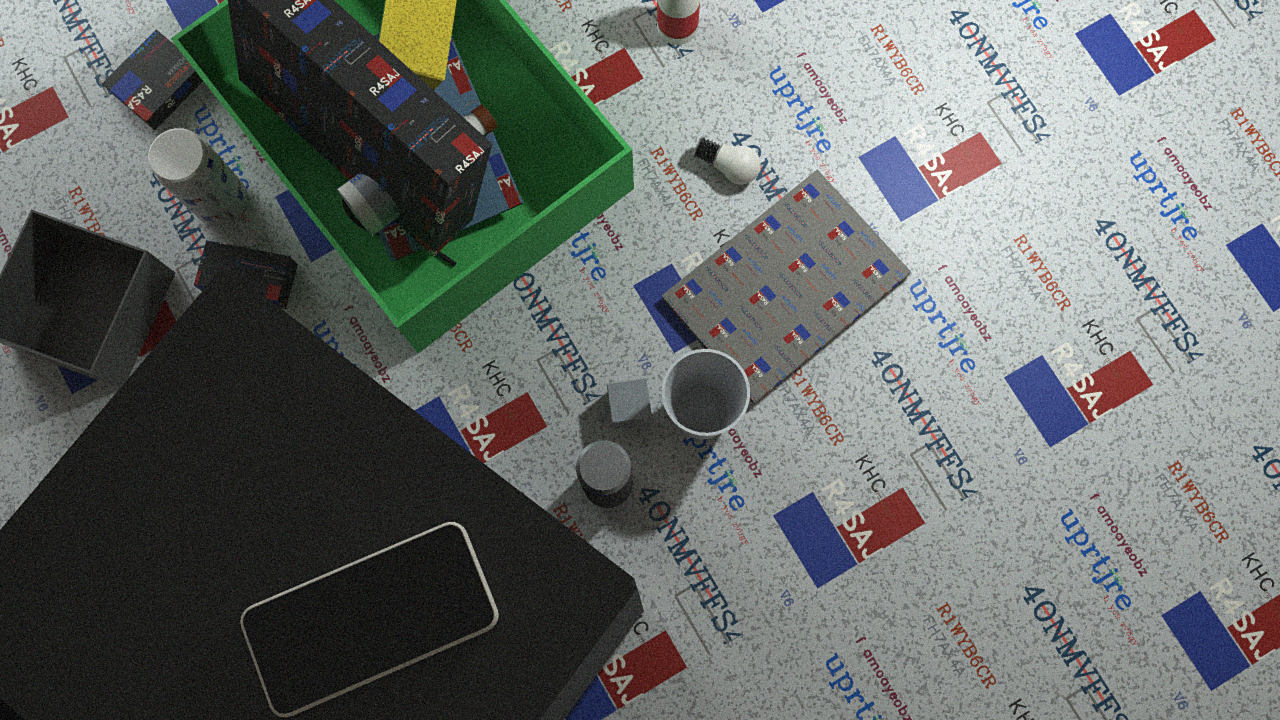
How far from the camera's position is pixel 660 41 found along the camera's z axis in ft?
4.917

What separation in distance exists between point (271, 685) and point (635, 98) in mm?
893

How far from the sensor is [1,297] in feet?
4.505

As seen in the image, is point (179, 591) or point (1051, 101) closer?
point (179, 591)

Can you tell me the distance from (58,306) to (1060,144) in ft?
3.680

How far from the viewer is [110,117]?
1486mm

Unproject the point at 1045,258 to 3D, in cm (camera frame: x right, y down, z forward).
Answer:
(44.5, -11.1, 144.1)

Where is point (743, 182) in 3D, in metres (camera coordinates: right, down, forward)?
(0.113, -0.194, 1.438)

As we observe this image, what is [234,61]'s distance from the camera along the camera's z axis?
147.8 cm

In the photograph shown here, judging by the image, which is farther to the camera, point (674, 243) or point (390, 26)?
point (674, 243)

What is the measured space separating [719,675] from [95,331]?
767 mm

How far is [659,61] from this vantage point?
1.494 m

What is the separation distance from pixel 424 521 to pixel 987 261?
2.794 ft

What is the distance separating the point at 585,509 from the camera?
1388 mm

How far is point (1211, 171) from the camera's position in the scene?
4.790 ft

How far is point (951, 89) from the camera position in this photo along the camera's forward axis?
1.483 metres

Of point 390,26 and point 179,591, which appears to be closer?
point 179,591
